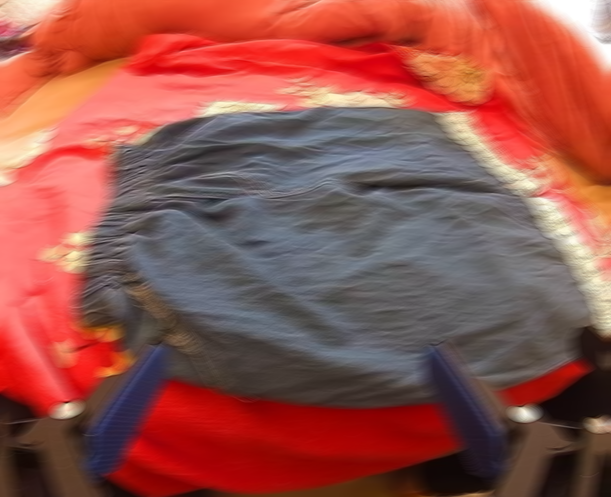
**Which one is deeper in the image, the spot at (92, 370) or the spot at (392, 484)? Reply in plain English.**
The spot at (392, 484) is further away.

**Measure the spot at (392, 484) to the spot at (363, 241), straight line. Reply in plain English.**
I'd say 54.6 cm.

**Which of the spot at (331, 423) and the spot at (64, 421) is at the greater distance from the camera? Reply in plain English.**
the spot at (331, 423)

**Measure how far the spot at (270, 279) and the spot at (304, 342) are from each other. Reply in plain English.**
roughly 4.1 cm

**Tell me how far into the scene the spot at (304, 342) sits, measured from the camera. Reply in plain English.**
Maybe 16.4 cm.

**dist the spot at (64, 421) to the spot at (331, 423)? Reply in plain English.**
About 14.6 cm apart.

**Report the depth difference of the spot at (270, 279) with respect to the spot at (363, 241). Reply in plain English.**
-4.6 cm.

